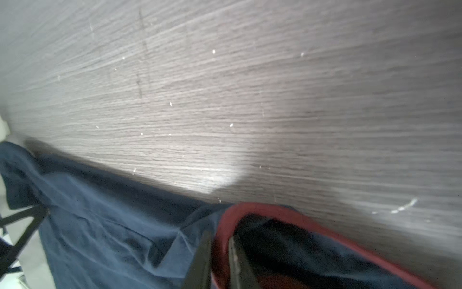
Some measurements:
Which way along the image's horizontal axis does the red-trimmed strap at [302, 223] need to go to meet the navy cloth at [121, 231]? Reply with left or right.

Left.

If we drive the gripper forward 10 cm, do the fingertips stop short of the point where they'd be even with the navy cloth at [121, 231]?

No.

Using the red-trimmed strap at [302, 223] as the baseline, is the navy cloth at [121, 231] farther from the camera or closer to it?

Farther.

